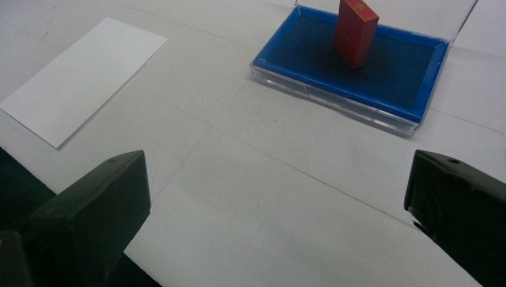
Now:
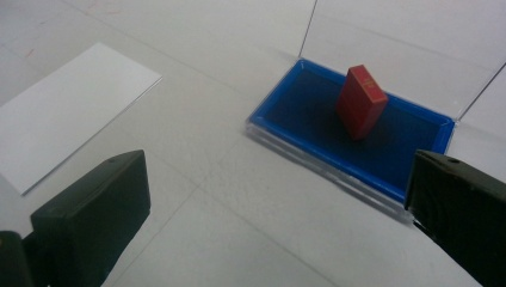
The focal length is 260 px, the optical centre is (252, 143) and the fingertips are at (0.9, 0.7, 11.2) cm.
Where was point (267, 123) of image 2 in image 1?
[271, 64]
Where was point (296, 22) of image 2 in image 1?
out of view
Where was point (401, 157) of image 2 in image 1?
[398, 78]
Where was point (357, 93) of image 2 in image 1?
[350, 18]
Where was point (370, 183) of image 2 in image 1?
[370, 103]
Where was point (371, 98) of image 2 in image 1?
[363, 18]
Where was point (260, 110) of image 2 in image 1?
[262, 53]
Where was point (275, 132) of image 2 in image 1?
[278, 70]
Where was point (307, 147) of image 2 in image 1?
[309, 80]
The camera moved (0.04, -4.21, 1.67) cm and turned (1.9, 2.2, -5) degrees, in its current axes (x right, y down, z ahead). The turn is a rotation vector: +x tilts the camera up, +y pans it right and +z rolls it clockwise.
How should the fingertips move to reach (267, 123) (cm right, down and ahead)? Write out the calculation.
In image 1: (271, 64)
Lens distortion: small
With the camera's turn undone = (271, 64) rotated by (-1.9, -2.2, 5) degrees = (267, 75)
Parallax in y = 75 − 123 = -48 px
Pixels from centre = 75 − 143 = -68 px
Depth = (focal length × move down − pixels from centre × move ahead) / parallax = (260 × (-4.21) − (-68) × 1.67) / (-48) = (-1094.6 − (-113.56)) / (-48) = -981.04 / (-48) = 20.4 cm
Right of the camera = (x − centre x) × depth / focal length = (267 − 252) × 20.4 / 260 = 1.2 cm
Down from the camera = (y − centre y) × depth / focal length = (123 − 143) × 20.4 / 260 = -1.6 cm
Offset = (right, down, depth) − fingertips = (1.2, -1.6, 20.4) − (0.9, 0.7, 11.2) = (0.3, -2.3, 9.2) cm
Between the fingers? no
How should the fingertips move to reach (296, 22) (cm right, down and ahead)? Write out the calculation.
In image 1: out of view, so can't triangulate
Estimated depth ≈ 29.3 cm
Right of the camera = (x − centre x) × depth / focal length = (296 − 252) × 29.3 / 260 = 5.0 cm
Down from the camera = (y − centre y) × depth / focal length = (22 − 143) × 29.3 / 260 = -13.6 cm
Offset = (right, down, depth) − fingertips = (5.0, -13.6, 29.3) − (0.9, 0.7, 11.2) = (4.1, -14.3, 18.1) cm
Between the fingers? no
